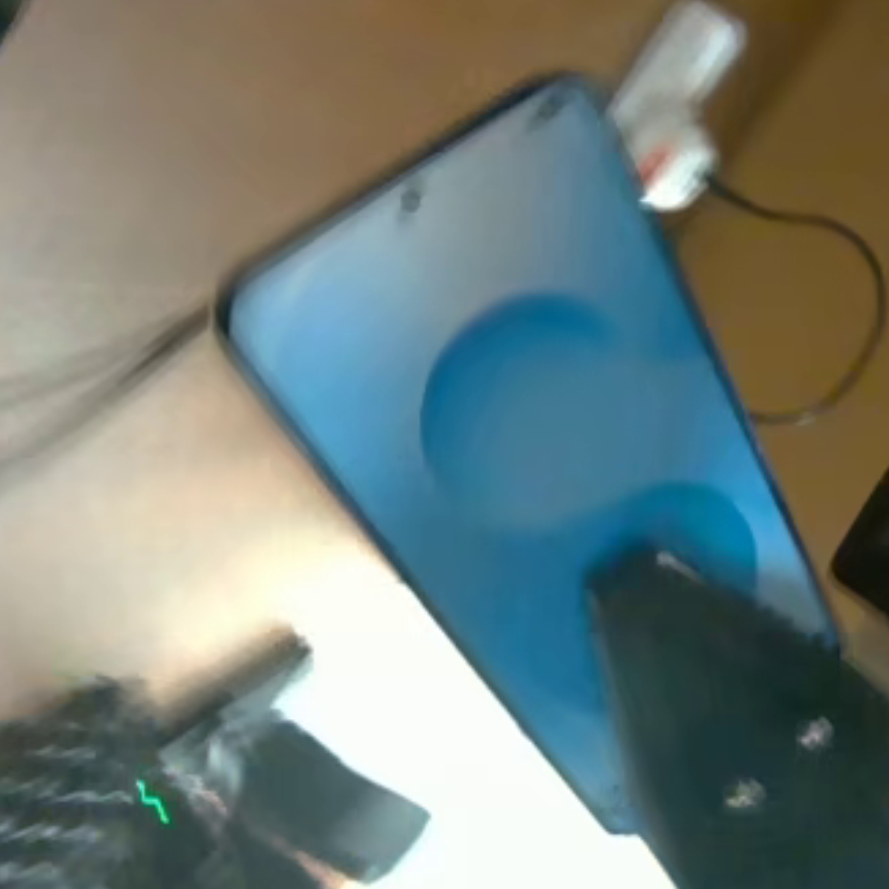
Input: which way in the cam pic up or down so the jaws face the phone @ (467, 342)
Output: up
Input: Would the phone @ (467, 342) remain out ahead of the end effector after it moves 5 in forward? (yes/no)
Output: no
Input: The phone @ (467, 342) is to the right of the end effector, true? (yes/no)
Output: no
